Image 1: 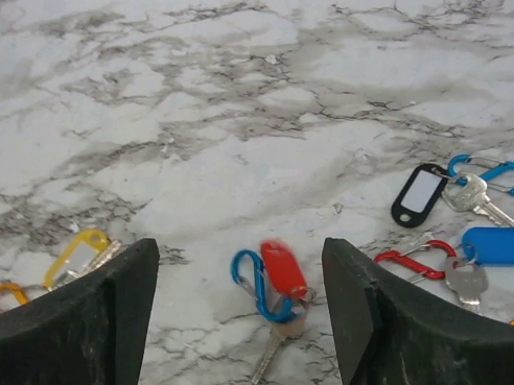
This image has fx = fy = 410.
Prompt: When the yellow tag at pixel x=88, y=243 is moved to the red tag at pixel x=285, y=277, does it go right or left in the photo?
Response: right

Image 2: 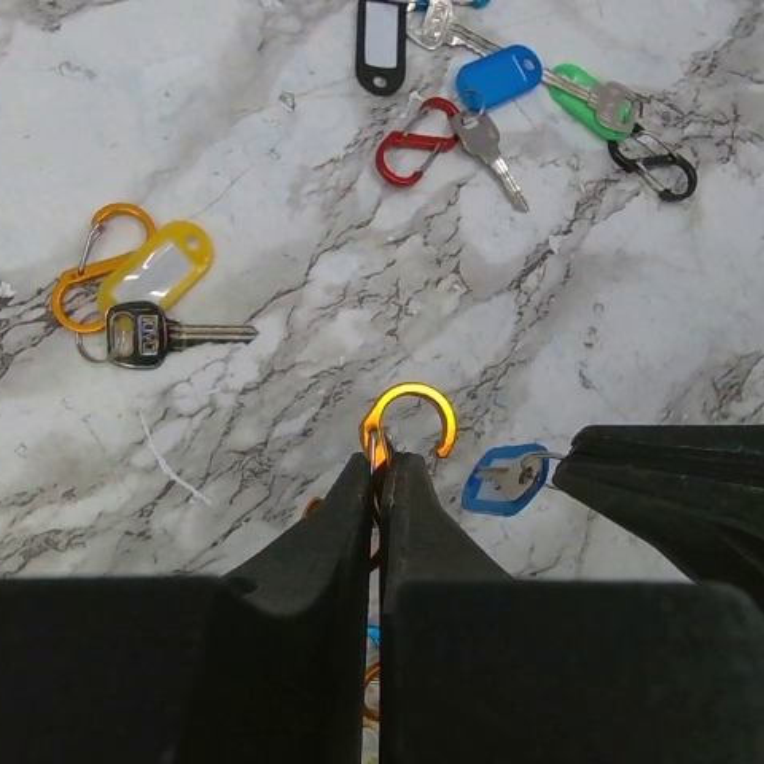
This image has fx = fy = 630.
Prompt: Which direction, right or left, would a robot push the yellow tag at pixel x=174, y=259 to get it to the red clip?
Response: right

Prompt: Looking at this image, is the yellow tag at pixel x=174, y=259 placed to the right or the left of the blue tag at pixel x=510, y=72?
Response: left

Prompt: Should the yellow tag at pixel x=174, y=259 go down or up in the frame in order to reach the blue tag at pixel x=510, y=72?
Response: up

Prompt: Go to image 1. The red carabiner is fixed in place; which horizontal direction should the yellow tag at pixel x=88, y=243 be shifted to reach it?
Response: right

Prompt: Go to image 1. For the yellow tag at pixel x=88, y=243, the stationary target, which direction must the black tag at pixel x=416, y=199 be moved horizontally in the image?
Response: left

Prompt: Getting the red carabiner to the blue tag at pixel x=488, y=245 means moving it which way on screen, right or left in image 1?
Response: right

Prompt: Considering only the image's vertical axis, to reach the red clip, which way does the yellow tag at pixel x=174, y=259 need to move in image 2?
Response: up

